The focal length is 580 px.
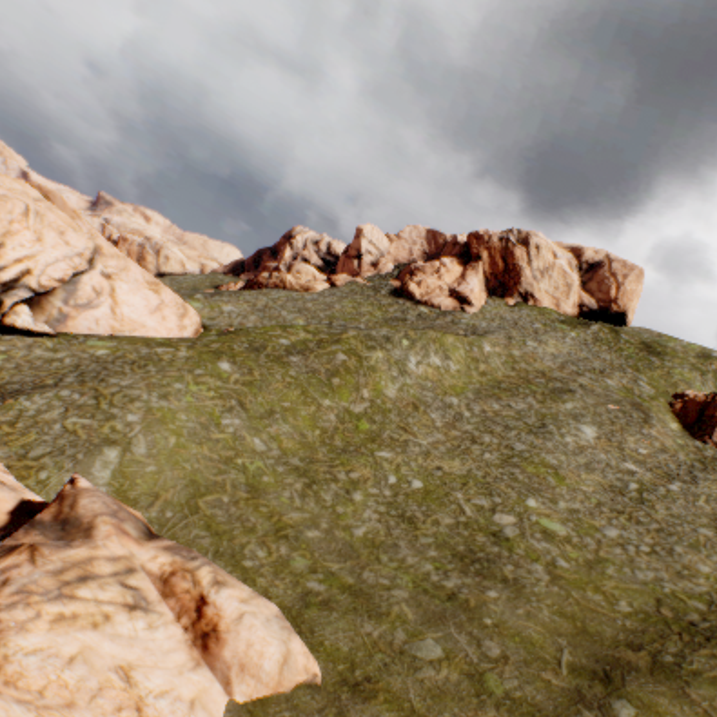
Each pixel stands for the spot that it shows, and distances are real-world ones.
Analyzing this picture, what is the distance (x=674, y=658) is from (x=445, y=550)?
424 inches

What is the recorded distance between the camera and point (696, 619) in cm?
2235

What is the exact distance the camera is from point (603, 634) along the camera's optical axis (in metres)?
21.2

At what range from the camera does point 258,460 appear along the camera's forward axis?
31.9 metres

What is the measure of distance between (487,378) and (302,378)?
20153 millimetres

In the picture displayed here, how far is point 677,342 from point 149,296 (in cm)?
6597

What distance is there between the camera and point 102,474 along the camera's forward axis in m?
25.8

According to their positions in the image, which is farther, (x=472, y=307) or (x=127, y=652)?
(x=472, y=307)

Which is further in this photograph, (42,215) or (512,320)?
(512,320)

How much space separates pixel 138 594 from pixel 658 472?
3720 centimetres

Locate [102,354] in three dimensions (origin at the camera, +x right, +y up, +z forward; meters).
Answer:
(-15.23, -0.05, 36.91)

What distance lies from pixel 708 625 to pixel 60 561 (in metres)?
24.2

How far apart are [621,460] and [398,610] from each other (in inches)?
1110

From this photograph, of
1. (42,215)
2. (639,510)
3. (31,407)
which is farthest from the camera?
(42,215)

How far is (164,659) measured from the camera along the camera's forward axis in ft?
52.2

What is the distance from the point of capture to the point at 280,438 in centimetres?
3453

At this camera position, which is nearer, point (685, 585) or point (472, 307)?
point (685, 585)

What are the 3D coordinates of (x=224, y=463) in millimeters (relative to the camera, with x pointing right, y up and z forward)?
(-6787, -5568, 30190)

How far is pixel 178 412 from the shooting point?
31.9 metres

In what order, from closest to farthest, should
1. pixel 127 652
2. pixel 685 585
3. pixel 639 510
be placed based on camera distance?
1. pixel 127 652
2. pixel 685 585
3. pixel 639 510

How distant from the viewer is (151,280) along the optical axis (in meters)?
46.5

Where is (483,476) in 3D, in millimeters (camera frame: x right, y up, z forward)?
(8085, -7646, 35922)

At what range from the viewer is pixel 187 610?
17.6 meters
